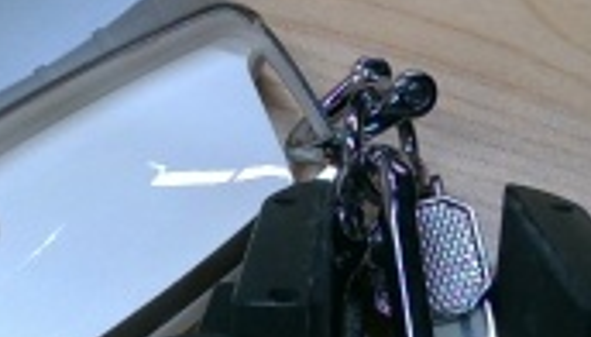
camera to the spot at pixel column 393, row 276 distance pls
(Unit: centimetres) No need to be exact. Format: JSON
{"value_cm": 8}

I'd like to know which is nearer the camera: the spot at pixel column 424, row 249 or the spot at pixel column 201, row 39. Format: JSON
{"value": "spot at pixel column 424, row 249"}

Camera-to-spot at pixel column 262, row 8 range? (Unit: centimetres) No need to be exact. Format: JSON
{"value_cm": 14}

In this picture, how far from the camera is the spot at pixel column 245, row 12? (Unit: centimetres) No need to be exact. Format: JSON
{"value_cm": 12}

